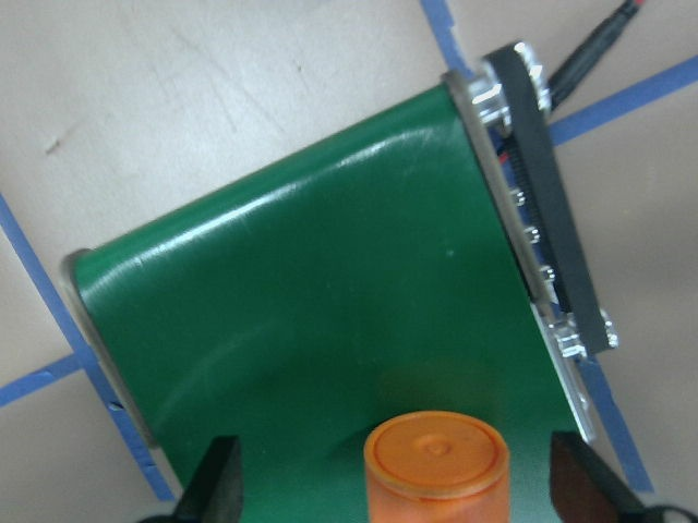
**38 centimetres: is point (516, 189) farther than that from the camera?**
no

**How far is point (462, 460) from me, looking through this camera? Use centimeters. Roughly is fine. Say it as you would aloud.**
sixteen centimetres

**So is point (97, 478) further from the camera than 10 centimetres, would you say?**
yes

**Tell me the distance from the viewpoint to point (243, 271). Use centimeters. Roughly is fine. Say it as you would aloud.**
eighteen centimetres

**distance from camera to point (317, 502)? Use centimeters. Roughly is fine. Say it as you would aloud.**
nineteen centimetres

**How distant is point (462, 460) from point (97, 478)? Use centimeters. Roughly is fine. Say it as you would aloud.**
twenty-four centimetres

